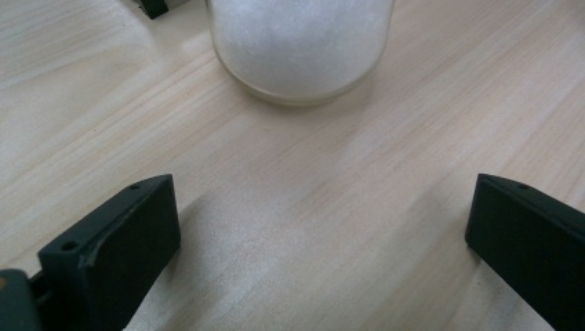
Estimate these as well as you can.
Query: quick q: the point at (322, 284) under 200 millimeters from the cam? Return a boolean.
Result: true
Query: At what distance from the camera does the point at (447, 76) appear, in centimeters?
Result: 15.8
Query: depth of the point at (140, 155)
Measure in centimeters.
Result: 13.8
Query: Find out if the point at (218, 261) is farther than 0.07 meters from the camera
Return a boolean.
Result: true
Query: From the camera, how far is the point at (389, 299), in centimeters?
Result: 11.2
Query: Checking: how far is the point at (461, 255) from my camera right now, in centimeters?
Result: 11.9
